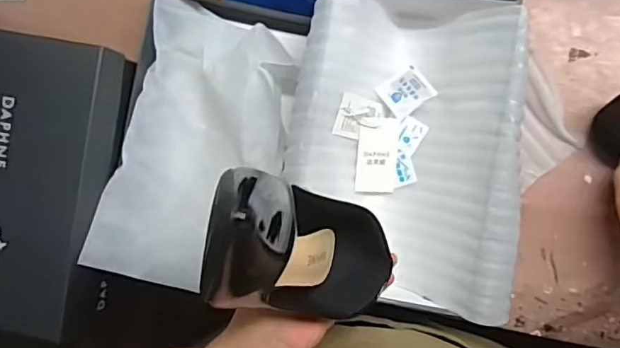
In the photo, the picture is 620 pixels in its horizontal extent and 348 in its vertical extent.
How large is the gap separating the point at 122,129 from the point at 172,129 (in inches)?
1.97

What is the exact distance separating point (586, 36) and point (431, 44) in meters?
0.162

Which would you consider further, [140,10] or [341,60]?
[140,10]

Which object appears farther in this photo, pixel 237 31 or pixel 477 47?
pixel 237 31

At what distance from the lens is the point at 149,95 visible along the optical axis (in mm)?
611

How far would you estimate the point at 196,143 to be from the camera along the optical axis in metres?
0.608

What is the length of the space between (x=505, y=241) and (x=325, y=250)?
18.1 centimetres

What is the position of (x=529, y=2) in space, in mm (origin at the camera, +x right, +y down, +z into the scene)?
(228, -177, 551)

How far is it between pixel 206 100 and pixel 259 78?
0.081 m

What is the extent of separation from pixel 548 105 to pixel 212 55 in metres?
0.352

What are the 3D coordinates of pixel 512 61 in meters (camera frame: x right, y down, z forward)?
(0.183, -0.101, 0.478)

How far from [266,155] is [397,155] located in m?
0.135

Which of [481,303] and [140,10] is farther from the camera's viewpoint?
[140,10]

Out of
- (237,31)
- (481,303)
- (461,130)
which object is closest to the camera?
(481,303)

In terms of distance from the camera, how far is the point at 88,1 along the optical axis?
2.181 feet

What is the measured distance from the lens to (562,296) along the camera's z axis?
1.804ft

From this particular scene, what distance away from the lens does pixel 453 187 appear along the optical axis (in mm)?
523

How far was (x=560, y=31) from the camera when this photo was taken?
1.803 feet

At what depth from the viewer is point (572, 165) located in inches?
21.48

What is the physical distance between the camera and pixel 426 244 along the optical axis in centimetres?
53.9

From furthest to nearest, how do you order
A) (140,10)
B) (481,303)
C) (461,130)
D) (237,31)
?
(140,10) → (237,31) → (461,130) → (481,303)

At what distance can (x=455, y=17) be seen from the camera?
52.2 centimetres

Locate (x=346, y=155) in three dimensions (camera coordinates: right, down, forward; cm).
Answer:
(3.9, -1.9, 54.9)
